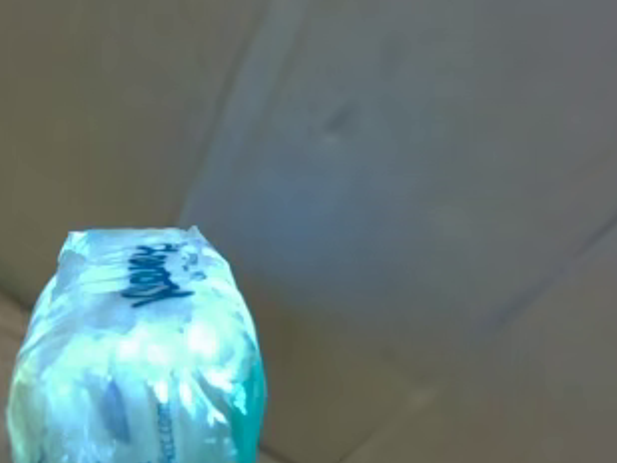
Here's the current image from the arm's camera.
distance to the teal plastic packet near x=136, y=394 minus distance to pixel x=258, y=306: -26.3 cm
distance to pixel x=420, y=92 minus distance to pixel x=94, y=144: -6.2 cm
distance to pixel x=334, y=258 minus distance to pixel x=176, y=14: 4.7 cm
